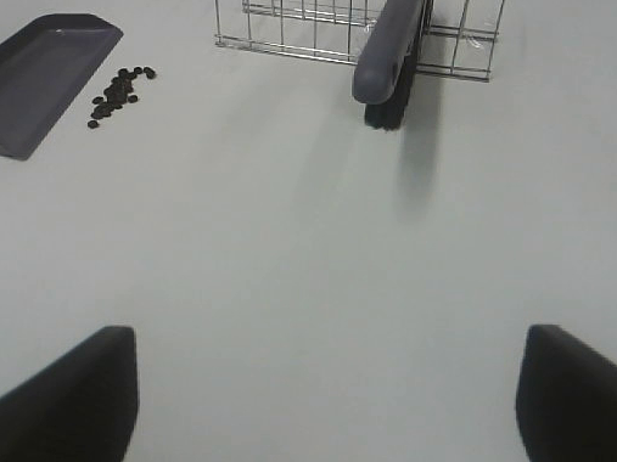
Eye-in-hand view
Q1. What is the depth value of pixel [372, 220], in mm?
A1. 487mm

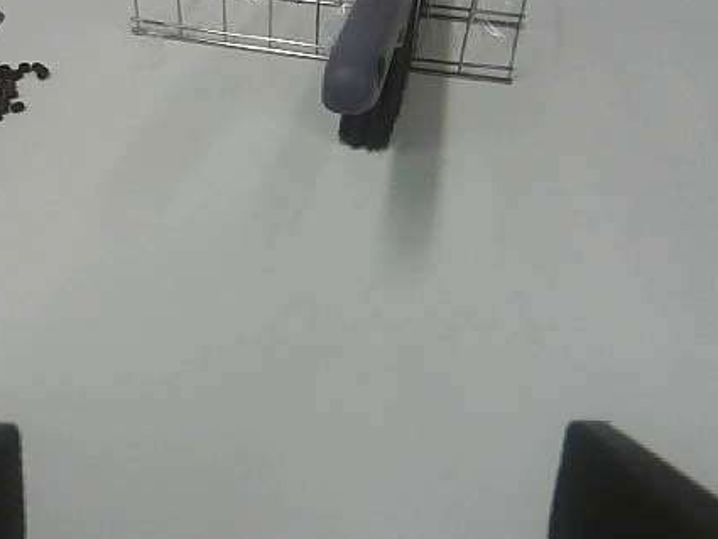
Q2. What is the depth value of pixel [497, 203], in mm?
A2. 542mm

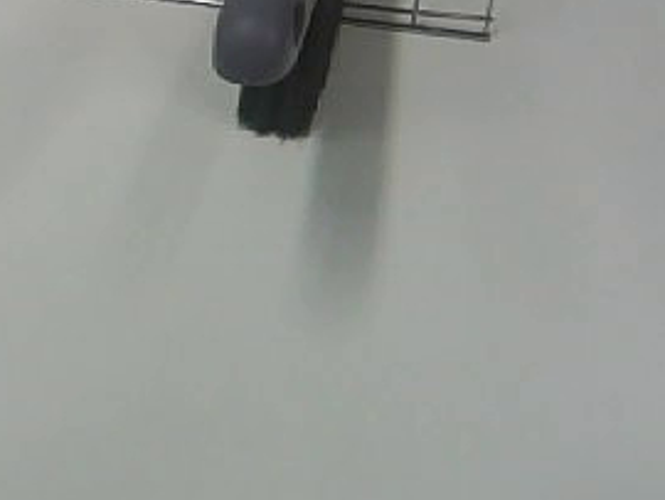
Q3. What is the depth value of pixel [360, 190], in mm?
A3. 552mm

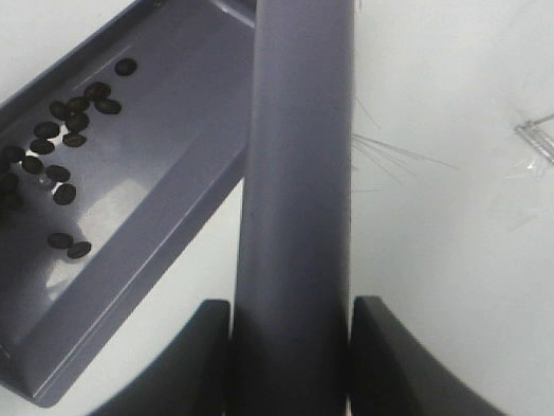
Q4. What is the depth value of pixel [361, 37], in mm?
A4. 279mm

